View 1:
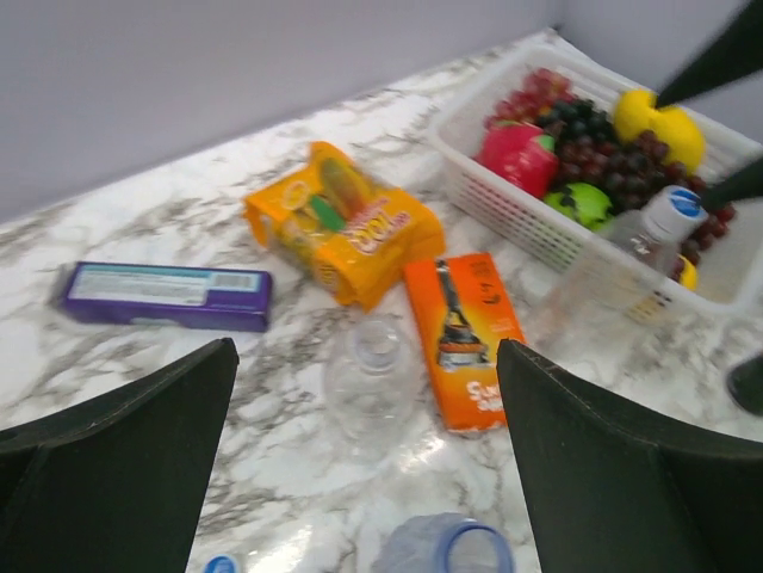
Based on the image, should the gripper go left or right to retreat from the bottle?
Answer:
left
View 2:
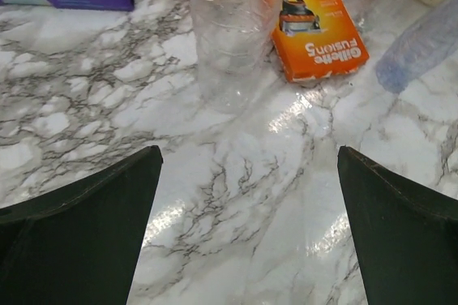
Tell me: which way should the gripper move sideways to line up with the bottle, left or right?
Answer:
right
